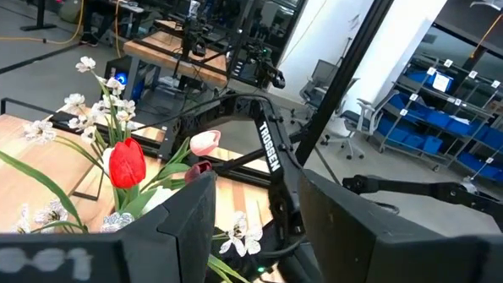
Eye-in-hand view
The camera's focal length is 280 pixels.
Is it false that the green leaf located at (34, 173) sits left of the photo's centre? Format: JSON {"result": "no"}
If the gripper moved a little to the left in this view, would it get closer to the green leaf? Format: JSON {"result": "yes"}
